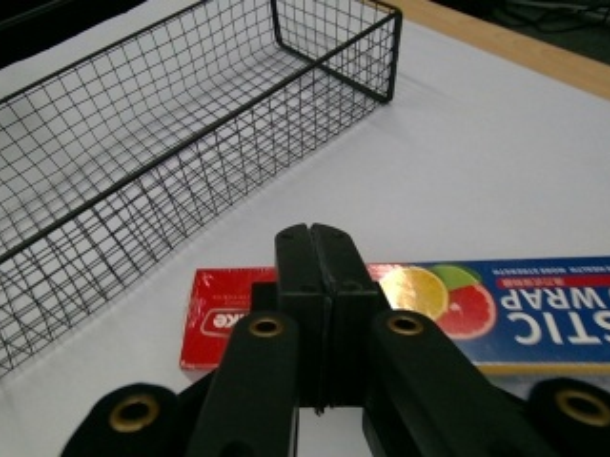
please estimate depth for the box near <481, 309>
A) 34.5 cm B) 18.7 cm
B
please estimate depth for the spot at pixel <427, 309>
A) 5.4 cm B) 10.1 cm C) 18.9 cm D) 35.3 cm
C
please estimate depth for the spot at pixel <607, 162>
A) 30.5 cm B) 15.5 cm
A
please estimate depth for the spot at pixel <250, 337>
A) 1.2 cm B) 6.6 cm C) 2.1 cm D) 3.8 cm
B
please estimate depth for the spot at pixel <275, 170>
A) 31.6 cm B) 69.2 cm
A
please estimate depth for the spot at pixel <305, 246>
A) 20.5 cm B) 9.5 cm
B
